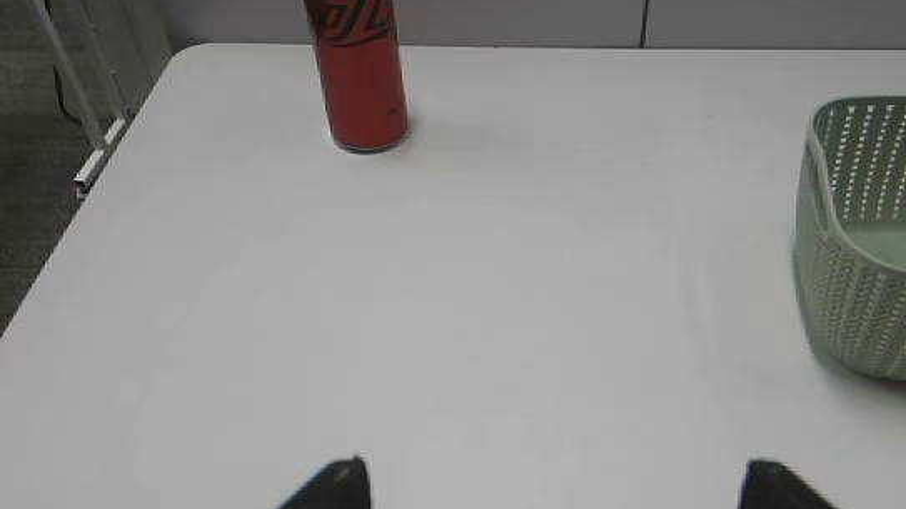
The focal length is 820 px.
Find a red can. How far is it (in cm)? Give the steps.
Pixel: (352, 39)
Edge pixels: (315, 43), (396, 33)
Apparent size = √((396 − 315)² + (43 − 33)²) = 82 px
Real size ≈ 5.1 cm
Depth = focal length × real size ÷ apparent size = 820 × 5.1 ÷ 82 = 51.0 cm
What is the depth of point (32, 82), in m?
1.871
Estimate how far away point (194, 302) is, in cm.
46.8
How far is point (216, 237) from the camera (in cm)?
50.8
